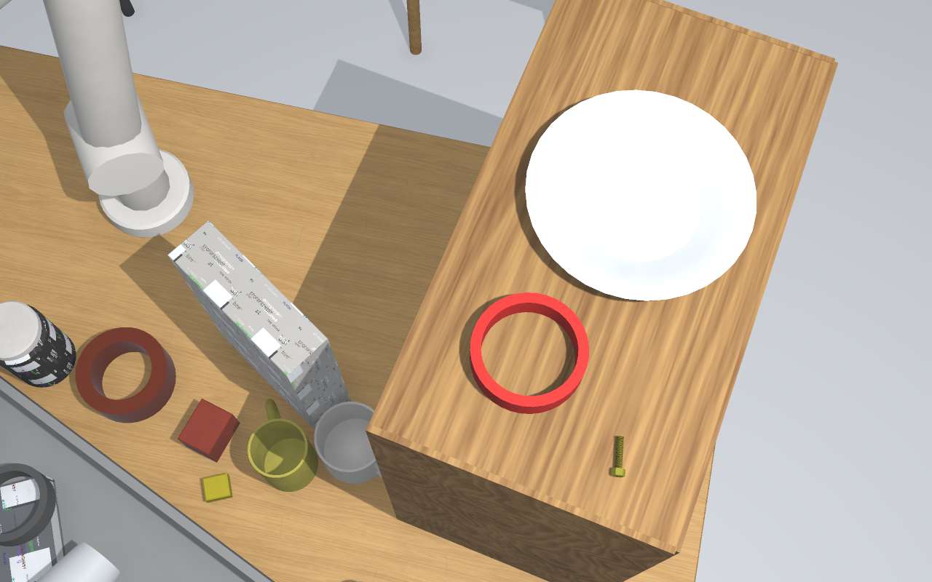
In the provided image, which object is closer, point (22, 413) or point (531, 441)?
point (531, 441)

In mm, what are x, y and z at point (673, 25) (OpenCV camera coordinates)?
(187, -240, 955)

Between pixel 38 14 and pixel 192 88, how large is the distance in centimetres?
124.0

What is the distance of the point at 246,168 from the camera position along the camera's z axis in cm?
147.4

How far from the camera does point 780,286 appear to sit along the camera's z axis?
231.1 cm

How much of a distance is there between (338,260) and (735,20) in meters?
1.509

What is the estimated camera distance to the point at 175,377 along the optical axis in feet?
4.485

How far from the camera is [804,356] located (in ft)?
7.409

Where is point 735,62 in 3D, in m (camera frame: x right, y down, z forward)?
(0.240, -0.204, 0.943)

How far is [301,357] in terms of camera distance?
1.080m

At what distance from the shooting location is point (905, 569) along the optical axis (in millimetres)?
2112

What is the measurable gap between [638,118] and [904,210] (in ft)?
5.549

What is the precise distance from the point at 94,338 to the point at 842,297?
161.3cm

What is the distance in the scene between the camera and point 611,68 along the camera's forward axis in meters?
0.939

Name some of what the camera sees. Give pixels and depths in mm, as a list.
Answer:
- bolt [619,458]: 815 mm

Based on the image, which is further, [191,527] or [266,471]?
[266,471]

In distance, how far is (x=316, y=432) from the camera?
4.153 feet

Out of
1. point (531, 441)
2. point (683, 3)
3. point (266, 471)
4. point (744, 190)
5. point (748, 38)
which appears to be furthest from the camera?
point (683, 3)
